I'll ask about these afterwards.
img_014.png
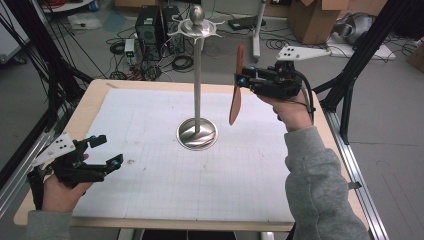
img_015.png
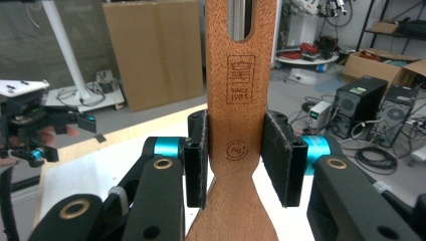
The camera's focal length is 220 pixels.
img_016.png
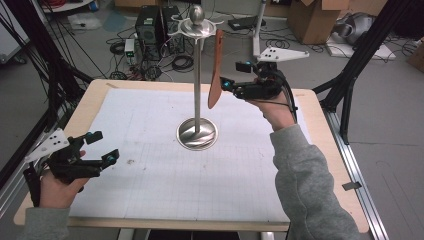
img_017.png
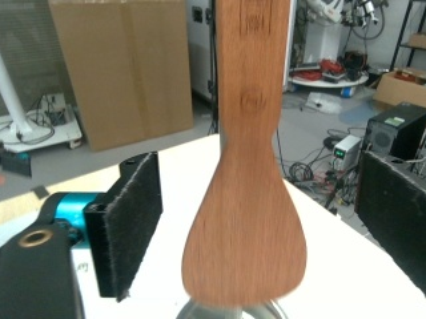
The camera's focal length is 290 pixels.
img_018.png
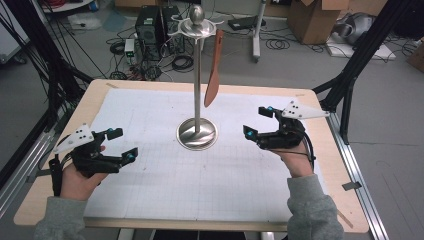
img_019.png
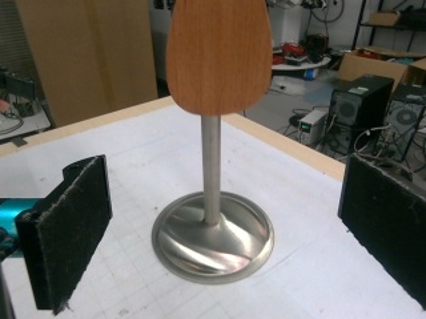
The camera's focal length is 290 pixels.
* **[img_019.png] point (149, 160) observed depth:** 0.50 metres
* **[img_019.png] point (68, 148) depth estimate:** 0.54 metres
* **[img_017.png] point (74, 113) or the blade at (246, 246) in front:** the blade at (246, 246)
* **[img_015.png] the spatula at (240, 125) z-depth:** 0.09 metres
